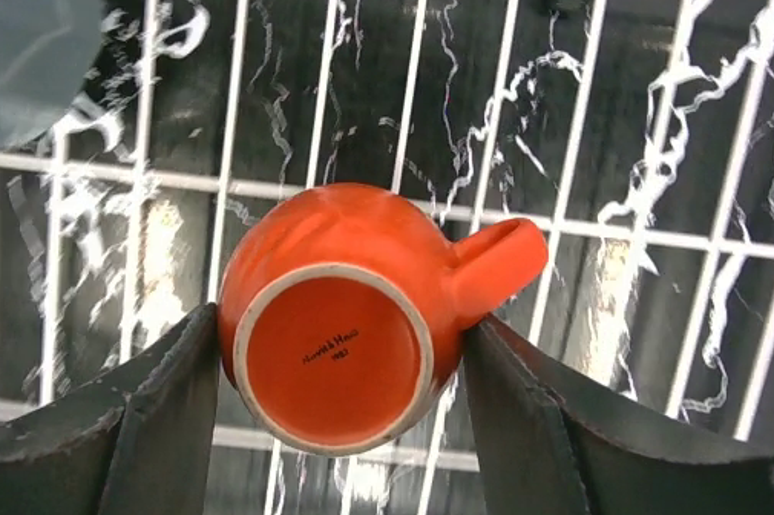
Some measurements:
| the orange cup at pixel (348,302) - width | 0.053 m. |
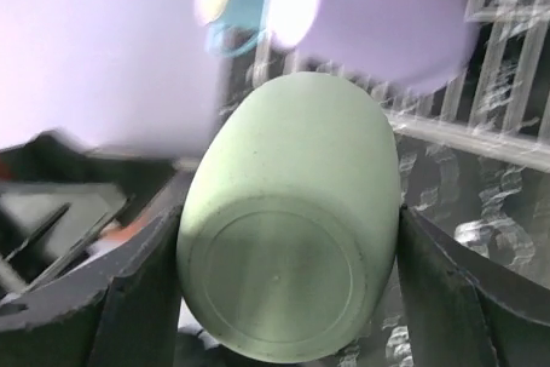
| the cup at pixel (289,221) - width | 0.054 m. |
